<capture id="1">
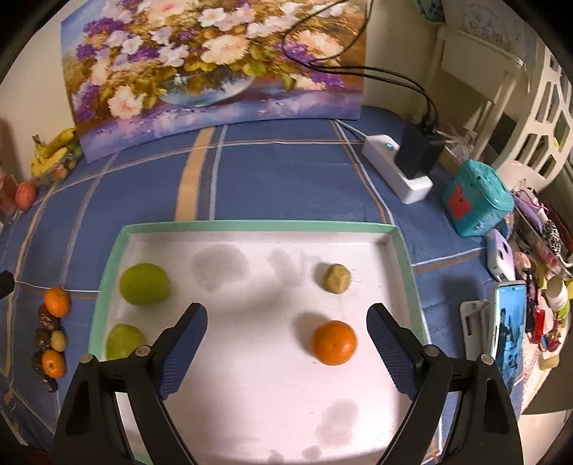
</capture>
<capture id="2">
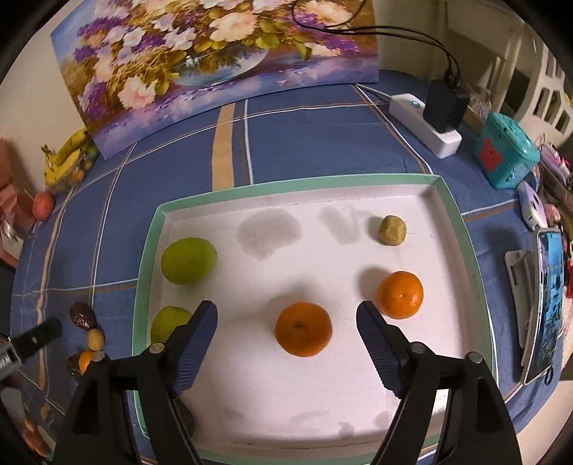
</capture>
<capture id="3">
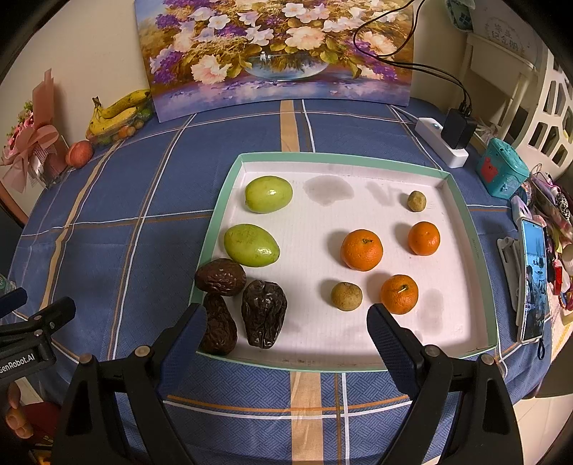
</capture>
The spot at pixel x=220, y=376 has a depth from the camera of 15.3 centimetres.
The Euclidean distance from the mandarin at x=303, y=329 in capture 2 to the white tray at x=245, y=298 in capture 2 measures 6.4 centimetres.
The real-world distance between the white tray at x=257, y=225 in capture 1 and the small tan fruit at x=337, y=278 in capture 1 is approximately 8.5 centimetres.
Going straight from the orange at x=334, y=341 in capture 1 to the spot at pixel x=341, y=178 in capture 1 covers 20.2 centimetres.
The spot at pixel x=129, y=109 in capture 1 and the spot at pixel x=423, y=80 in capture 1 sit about 60.9 centimetres from each other.
